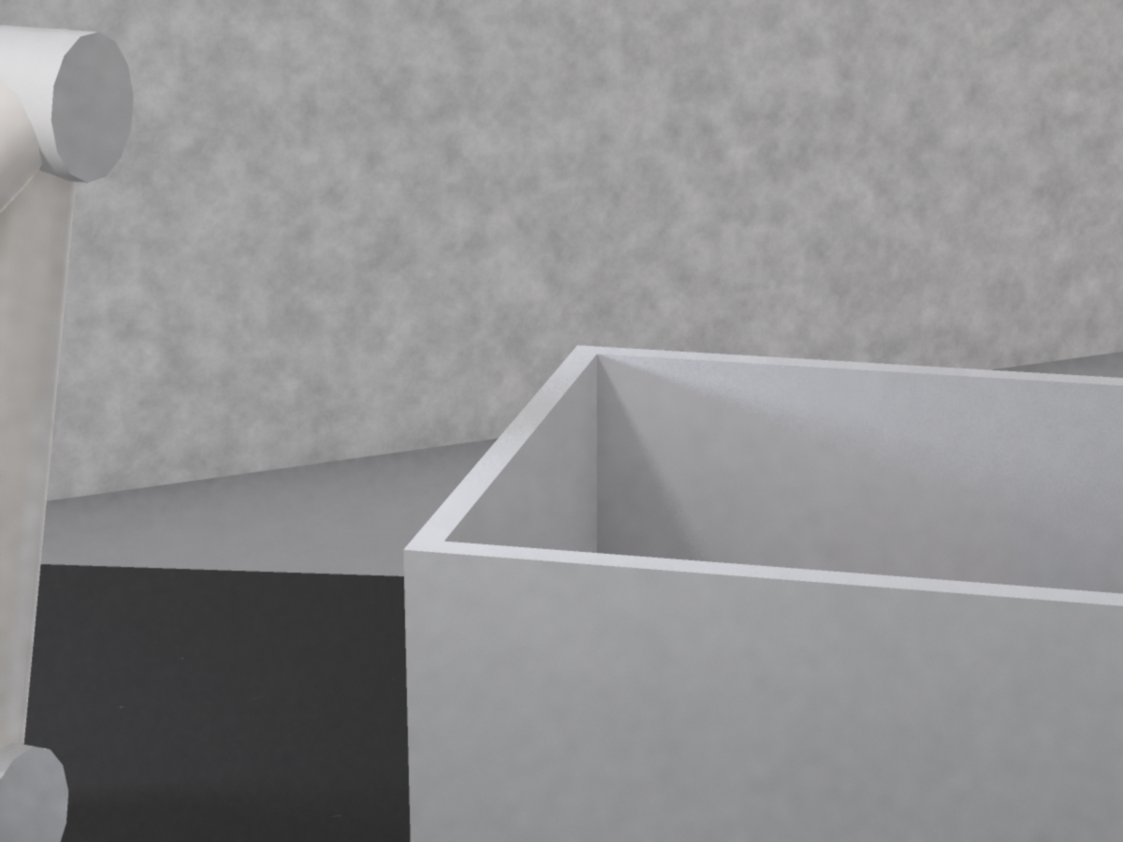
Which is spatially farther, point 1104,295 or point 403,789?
point 1104,295

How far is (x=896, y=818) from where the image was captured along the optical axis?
103.7 cm

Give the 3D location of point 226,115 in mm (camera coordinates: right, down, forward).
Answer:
(-568, -519, 4578)

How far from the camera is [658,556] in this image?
4.395ft

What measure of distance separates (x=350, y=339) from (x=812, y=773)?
3.79 meters

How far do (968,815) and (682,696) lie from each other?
0.386ft

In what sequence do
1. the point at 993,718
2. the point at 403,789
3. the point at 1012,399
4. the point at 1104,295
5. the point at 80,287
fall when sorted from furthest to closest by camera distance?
the point at 1104,295, the point at 80,287, the point at 403,789, the point at 1012,399, the point at 993,718

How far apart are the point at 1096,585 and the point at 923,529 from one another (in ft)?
0.28

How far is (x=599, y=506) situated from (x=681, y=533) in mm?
43

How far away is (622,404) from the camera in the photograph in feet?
4.33

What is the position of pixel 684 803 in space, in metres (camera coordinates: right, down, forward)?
(0.048, 0.150, 1.056)

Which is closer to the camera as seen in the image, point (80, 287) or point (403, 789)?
point (403, 789)

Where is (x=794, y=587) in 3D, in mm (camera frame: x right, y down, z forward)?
(88, 63, 1019)

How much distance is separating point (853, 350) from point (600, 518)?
392.7 centimetres

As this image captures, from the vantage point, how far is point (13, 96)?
3.345 ft

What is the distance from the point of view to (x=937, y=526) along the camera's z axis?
130.1 centimetres

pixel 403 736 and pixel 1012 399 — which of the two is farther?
pixel 403 736

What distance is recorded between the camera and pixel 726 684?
1.04 metres

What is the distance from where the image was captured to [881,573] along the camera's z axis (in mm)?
1315

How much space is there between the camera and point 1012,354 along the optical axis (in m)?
5.38

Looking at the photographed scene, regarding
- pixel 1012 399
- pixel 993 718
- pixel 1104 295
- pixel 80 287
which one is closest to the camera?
pixel 993 718

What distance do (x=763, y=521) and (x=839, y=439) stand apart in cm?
5.8

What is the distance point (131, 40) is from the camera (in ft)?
14.68
